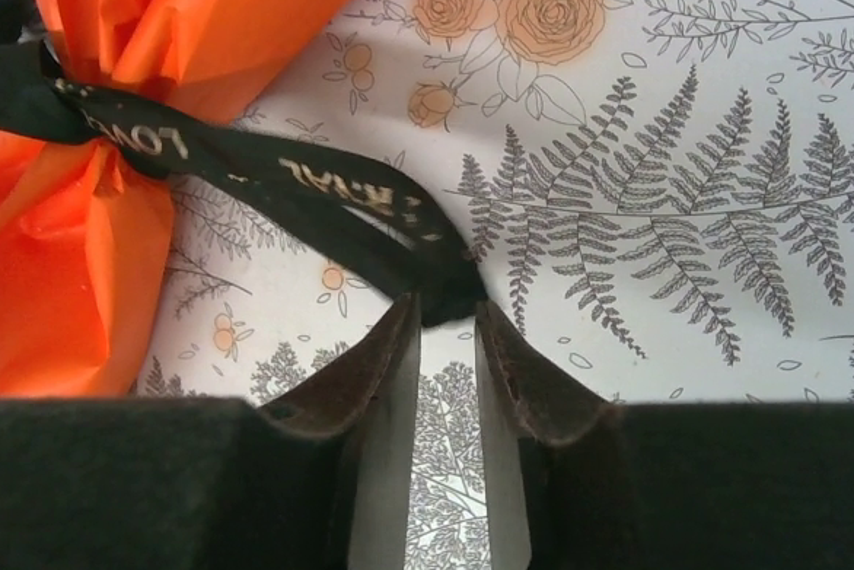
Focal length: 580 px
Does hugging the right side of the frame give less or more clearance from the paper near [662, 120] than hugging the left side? less
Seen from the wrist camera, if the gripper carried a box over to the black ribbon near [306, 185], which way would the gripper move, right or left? left
